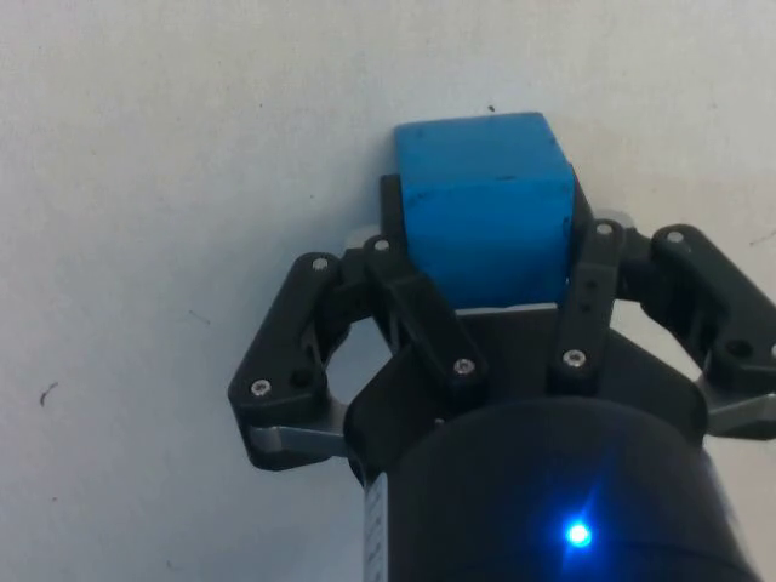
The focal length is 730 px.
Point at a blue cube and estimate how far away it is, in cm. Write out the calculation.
Position in the image: (485, 205)
Opposite edges: (404, 220), (573, 203)
Size in the image = √((573 - 404)² + (220 - 203)²) = 170 px
Actual size ≈ 4.5 cm
Depth = focal length × actual size / size in the image = 730 × 4.5 / 170 = 19.3 cm
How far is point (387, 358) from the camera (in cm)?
31.3
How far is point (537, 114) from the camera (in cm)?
23.6
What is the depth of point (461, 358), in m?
0.14
